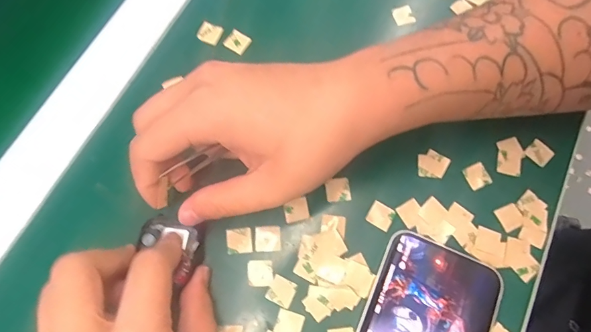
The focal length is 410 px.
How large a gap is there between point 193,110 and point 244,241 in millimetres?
98

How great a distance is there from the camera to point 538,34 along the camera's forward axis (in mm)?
226

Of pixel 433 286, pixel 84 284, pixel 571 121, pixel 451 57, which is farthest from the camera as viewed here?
pixel 571 121

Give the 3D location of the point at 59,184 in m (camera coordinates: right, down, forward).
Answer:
(-0.146, 0.011, 0.255)

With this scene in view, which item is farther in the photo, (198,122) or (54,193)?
(54,193)

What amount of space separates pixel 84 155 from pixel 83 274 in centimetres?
9.9

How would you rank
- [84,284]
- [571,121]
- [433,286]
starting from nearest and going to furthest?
[84,284]
[433,286]
[571,121]

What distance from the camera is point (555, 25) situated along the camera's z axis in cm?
22.7

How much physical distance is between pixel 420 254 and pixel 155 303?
15.3 centimetres

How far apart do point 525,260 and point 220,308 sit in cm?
19.0

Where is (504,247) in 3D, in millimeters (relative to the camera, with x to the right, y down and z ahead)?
(131, 51, 259)

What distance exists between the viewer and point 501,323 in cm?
24.4

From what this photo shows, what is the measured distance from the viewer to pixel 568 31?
0.227 metres

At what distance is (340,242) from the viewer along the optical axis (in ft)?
0.834

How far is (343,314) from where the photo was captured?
24.3cm

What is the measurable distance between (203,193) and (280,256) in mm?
65

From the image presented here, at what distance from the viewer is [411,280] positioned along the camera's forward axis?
24.4 cm

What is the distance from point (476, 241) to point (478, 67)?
109 mm

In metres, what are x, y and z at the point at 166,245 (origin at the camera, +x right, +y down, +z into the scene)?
(-0.070, 0.043, 0.223)

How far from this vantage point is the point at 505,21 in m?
0.230

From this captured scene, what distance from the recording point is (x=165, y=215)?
10.20 inches

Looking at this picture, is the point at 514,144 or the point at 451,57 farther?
the point at 514,144

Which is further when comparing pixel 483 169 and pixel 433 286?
pixel 483 169
